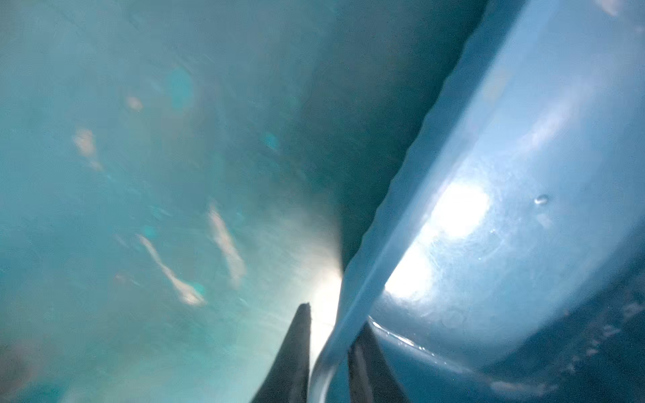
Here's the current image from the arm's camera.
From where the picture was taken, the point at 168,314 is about 16.0 cm away.
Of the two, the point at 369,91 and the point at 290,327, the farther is the point at 369,91.
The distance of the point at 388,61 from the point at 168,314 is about 20.5 cm.
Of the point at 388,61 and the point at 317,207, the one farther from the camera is the point at 317,207.
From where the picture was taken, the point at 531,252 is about 12.5 cm away.
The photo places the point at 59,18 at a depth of 11.7 cm.
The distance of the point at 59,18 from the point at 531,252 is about 27.8 cm.
